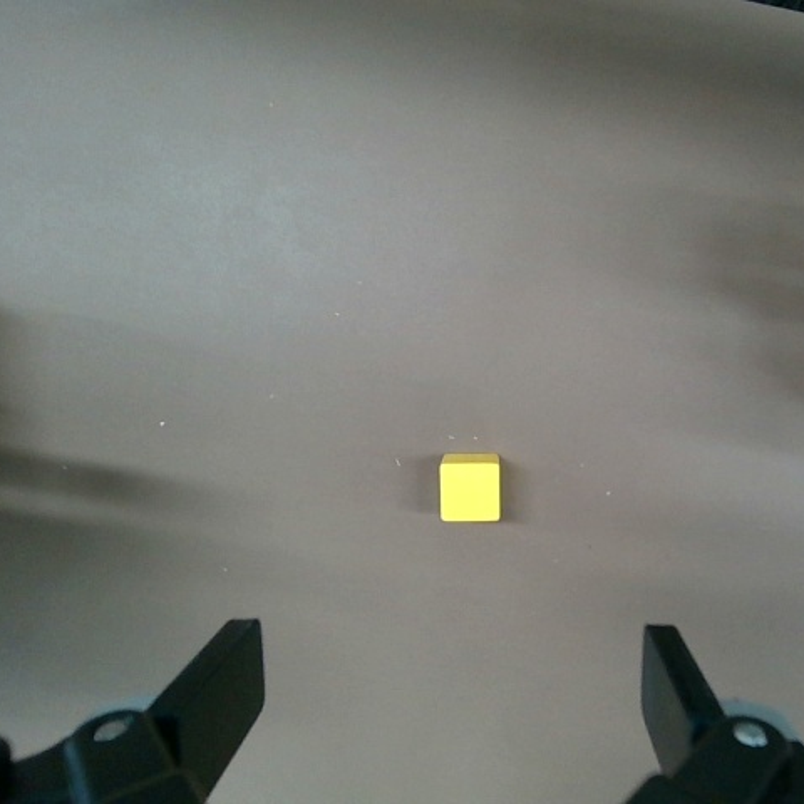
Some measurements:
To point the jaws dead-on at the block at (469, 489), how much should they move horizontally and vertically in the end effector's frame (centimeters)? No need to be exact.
1 centimeter left, 5 centimeters down

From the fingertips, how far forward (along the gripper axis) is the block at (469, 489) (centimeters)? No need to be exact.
37 centimeters

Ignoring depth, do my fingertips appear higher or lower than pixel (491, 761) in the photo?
Higher

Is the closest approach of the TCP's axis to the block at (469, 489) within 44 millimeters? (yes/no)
No

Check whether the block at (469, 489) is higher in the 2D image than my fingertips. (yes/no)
Yes

